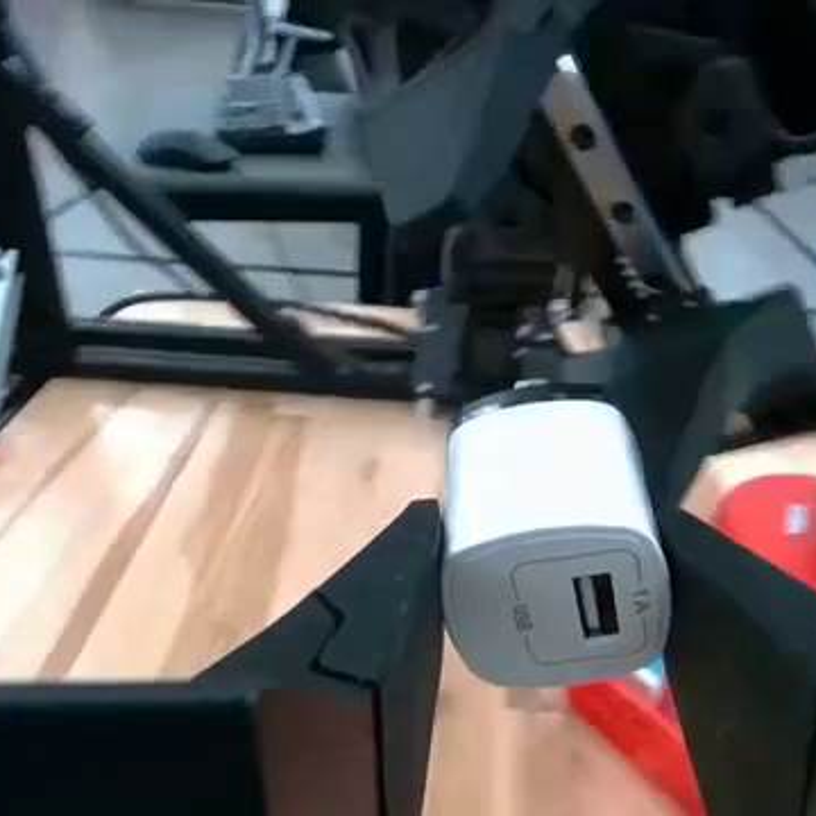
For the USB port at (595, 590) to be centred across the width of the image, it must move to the left.
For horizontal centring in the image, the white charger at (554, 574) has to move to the left.
